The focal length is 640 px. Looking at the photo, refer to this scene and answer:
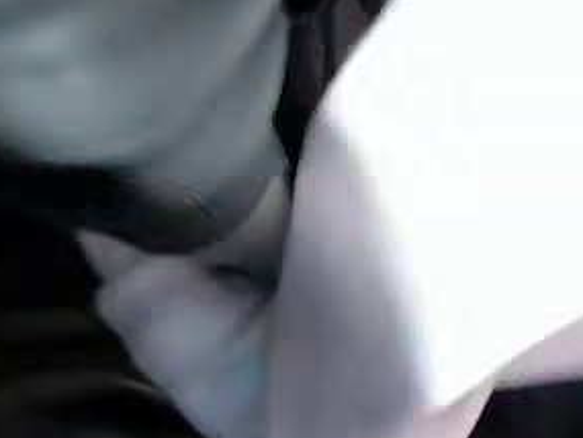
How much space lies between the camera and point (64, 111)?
0.214 feet

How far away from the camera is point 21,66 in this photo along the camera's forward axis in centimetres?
6.1

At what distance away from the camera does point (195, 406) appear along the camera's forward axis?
0.090m

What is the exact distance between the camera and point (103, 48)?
7.1cm

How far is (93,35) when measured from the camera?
0.071 m
